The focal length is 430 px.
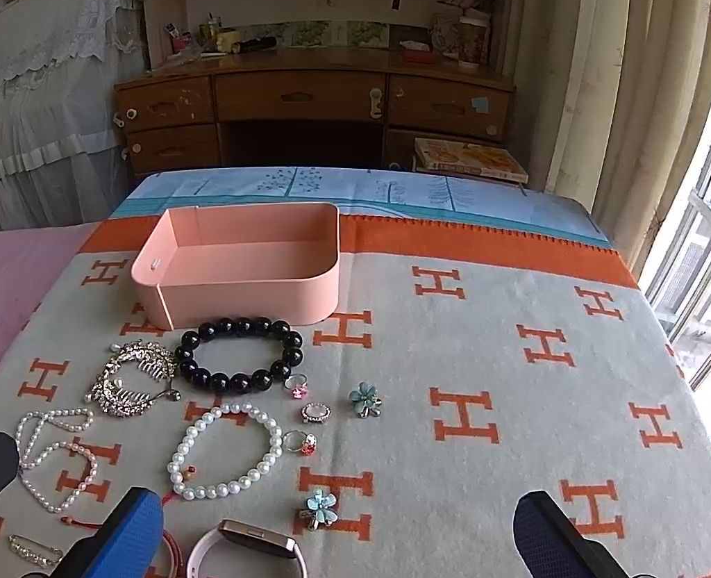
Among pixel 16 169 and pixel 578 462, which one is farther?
pixel 16 169

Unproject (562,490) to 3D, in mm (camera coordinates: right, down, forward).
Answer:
(142, 127, 238)

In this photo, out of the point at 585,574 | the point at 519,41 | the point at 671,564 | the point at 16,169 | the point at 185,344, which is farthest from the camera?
the point at 16,169

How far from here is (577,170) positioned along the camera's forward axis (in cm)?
72.4

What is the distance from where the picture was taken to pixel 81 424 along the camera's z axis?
0.263 m

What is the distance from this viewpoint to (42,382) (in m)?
0.293

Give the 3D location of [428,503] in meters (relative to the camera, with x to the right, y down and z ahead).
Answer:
(0.046, 0.128, 0.232)

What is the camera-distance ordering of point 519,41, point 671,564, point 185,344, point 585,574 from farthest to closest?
point 519,41
point 185,344
point 671,564
point 585,574

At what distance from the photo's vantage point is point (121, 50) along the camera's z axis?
1.179 meters

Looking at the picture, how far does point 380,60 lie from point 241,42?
1.942 ft

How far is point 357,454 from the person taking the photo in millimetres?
258

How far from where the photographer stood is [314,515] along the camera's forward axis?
0.711 ft

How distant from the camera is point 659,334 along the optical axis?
36.8 centimetres

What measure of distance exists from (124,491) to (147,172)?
1341mm

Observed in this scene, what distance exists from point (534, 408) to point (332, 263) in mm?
226

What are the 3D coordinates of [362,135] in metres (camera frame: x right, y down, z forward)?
(0.026, -0.483, 1.270)

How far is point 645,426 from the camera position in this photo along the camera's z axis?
0.279 m

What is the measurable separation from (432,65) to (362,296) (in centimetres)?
106.5

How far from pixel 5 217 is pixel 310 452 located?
5.640 ft

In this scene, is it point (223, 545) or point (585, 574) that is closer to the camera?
point (585, 574)

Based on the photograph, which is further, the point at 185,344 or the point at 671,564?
the point at 185,344

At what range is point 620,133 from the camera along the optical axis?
52.7 cm

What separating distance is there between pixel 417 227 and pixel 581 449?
0.298 m
